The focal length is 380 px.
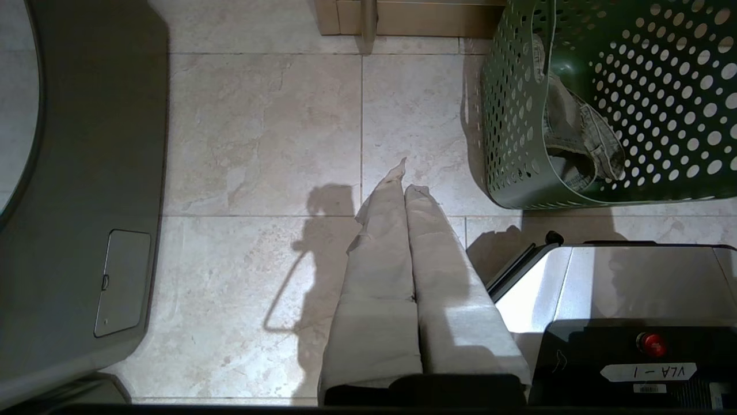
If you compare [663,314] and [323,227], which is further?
[323,227]

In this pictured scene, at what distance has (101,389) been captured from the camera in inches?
26.17

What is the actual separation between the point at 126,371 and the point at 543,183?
812 mm

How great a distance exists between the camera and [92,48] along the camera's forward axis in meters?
0.537

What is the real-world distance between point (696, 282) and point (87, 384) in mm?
916

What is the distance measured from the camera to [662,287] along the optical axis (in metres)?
0.443

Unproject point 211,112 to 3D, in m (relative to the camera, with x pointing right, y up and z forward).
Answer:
(-0.326, 0.202, 0.773)

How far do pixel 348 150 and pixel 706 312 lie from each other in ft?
1.918

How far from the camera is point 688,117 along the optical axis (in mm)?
557

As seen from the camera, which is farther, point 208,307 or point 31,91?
point 208,307

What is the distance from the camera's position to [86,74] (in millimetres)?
523

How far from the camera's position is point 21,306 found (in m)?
0.450

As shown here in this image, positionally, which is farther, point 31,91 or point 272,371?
point 272,371

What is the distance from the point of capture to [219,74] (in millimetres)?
780

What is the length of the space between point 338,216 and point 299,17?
42.8 cm

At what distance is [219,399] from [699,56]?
3.183 ft

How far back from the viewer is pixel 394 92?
762 mm

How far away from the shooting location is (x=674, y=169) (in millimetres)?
583

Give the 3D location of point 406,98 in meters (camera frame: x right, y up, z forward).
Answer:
(0.072, 0.226, 0.759)

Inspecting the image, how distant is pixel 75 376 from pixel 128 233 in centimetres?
22.6

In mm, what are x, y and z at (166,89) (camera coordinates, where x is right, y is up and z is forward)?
(-406, 243, 749)
